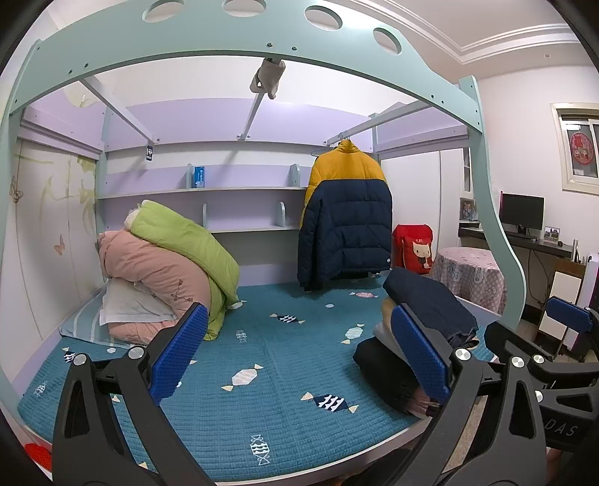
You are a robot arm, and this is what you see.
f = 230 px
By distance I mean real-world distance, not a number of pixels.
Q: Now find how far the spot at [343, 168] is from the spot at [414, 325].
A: The distance is about 1208 mm.
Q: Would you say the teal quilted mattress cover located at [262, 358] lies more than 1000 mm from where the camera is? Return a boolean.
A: False
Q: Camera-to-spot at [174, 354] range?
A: Approximately 76 mm.
